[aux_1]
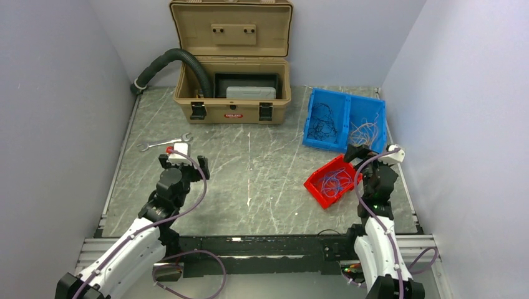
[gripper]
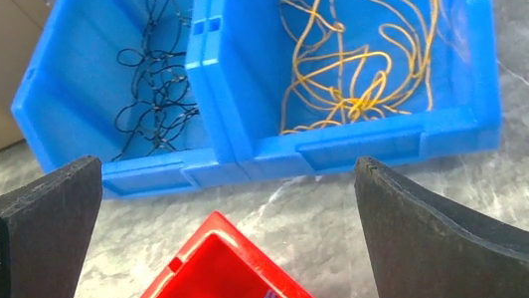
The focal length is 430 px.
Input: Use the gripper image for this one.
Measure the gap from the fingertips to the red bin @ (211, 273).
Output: ~11.4 cm
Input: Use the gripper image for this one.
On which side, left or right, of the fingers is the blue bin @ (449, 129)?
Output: right
